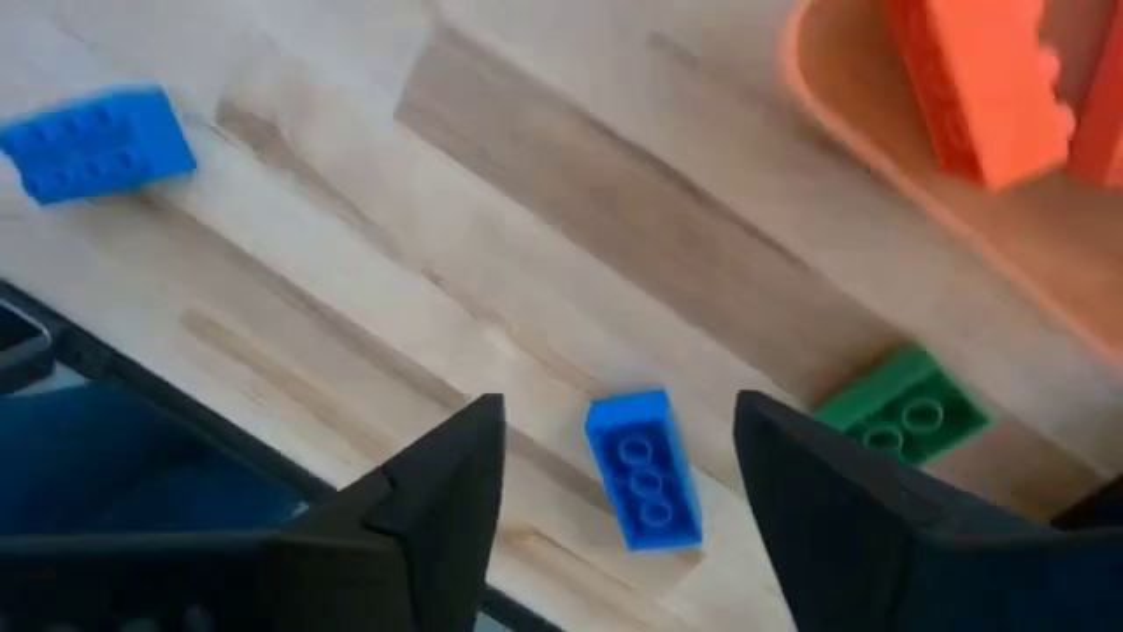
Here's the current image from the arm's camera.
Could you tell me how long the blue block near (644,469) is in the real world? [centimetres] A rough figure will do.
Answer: Best guess, 7 centimetres.
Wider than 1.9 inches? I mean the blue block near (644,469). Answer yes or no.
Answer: No
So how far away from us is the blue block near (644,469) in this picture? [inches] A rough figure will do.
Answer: It's 9 inches away.
